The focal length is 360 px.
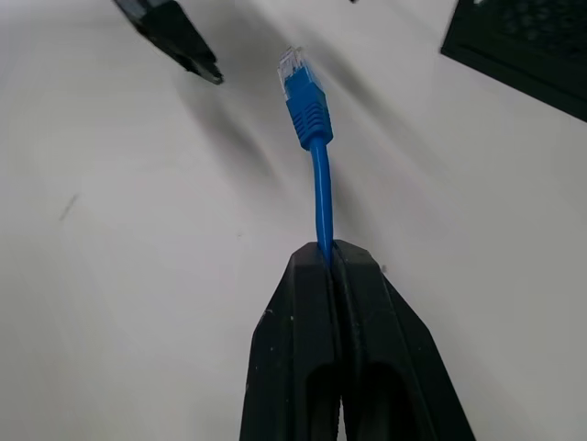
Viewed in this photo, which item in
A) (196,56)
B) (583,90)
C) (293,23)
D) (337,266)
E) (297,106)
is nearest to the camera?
(337,266)

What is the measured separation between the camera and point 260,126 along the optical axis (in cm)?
19.8

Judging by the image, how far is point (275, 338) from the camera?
0.065 metres

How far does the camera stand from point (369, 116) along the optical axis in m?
0.202

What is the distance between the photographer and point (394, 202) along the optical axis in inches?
6.86

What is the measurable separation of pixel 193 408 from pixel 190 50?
0.141 metres

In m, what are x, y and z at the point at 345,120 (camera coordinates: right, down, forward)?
(0.031, -0.056, 0.200)

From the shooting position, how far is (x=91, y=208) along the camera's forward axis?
174 mm

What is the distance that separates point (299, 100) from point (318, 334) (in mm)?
78

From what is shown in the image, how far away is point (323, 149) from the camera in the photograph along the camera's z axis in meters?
0.108

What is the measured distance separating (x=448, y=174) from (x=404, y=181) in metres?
0.023

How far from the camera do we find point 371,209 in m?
0.173

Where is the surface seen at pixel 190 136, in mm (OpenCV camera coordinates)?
(-54, -46, 196)

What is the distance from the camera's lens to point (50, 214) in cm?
17.2

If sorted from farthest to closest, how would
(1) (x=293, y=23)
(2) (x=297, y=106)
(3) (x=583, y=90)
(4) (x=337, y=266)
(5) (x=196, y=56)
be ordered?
1. (1) (x=293, y=23)
2. (3) (x=583, y=90)
3. (5) (x=196, y=56)
4. (2) (x=297, y=106)
5. (4) (x=337, y=266)

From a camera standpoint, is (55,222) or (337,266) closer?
(337,266)

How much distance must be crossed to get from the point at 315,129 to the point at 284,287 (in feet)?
0.170

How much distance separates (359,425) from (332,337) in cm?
1.7

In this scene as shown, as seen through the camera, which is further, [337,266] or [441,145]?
[441,145]

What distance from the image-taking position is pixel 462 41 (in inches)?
8.31

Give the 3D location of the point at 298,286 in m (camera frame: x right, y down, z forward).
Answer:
(0.002, 0.013, 0.073)

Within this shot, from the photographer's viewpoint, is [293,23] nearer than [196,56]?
No

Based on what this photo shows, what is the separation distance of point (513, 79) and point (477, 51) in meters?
0.026
